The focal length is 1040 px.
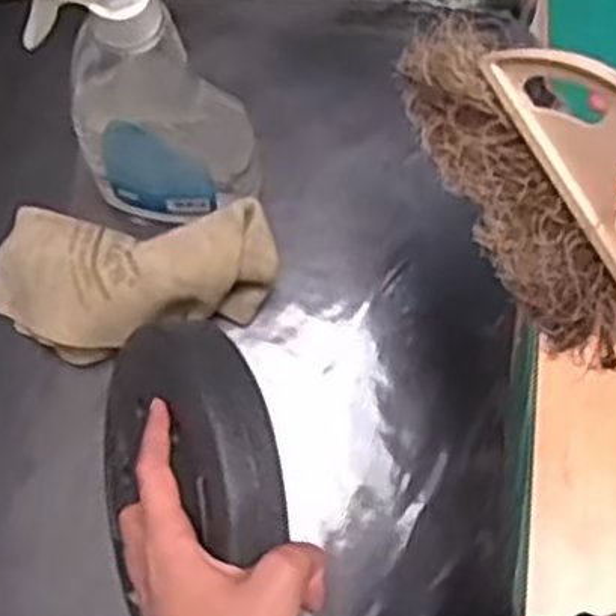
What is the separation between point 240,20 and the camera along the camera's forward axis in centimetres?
70.8

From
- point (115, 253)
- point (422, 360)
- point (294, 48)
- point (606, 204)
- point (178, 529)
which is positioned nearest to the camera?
point (178, 529)

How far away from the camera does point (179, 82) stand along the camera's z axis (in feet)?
1.86

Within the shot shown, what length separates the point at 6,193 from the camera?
63.1cm

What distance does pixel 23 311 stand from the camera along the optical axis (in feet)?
1.96

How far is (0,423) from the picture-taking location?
1.914ft

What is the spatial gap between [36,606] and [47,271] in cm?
18.6

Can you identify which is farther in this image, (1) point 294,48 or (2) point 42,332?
(1) point 294,48

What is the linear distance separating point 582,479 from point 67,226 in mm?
811

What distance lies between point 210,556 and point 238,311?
0.711 feet

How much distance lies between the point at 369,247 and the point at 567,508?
690mm

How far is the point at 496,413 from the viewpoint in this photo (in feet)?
2.09

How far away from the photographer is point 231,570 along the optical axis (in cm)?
40.2

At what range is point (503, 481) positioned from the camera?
634 millimetres

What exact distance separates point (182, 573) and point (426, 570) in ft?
0.77

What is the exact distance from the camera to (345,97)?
656 millimetres

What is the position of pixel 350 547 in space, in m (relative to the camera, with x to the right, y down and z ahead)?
(0.023, 0.132, 0.565)

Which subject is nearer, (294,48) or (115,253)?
(115,253)

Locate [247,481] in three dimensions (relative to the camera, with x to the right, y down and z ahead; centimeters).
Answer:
(-2.4, 7.0, 41.4)

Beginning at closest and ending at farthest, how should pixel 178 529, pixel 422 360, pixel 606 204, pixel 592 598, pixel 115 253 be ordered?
pixel 178 529 → pixel 606 204 → pixel 115 253 → pixel 422 360 → pixel 592 598

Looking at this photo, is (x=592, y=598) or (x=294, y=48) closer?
(x=294, y=48)

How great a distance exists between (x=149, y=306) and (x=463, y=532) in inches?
8.99

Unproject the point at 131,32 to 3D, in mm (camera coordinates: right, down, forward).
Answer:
(-80, -125, 475)
